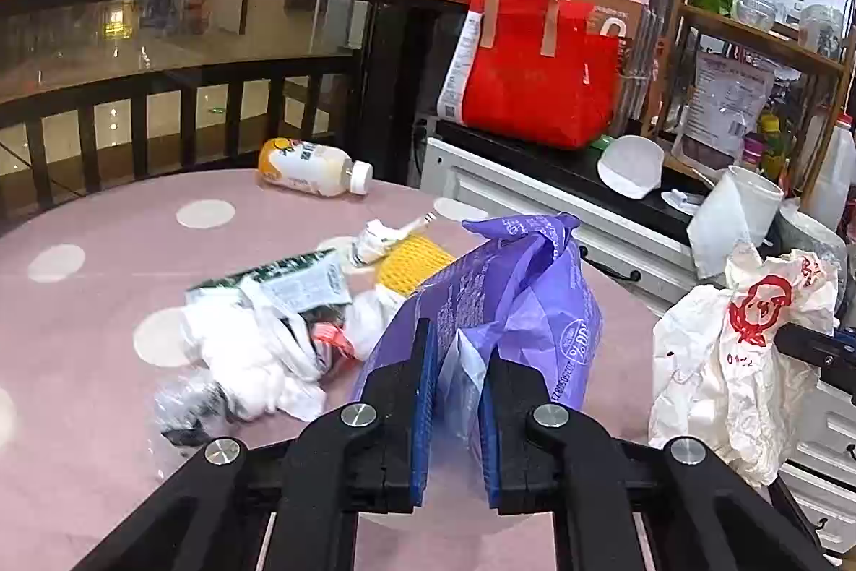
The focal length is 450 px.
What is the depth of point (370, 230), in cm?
42.9
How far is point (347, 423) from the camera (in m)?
0.073
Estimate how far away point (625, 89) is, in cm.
86.7
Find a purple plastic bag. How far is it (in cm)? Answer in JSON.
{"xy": [514, 291], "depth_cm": 11.2}
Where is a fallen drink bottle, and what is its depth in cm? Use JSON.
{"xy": [312, 166], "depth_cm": 51.7}
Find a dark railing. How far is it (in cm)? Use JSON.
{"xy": [131, 125], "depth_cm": 85.8}
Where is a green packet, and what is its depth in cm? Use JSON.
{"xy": [302, 283], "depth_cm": 31.3}
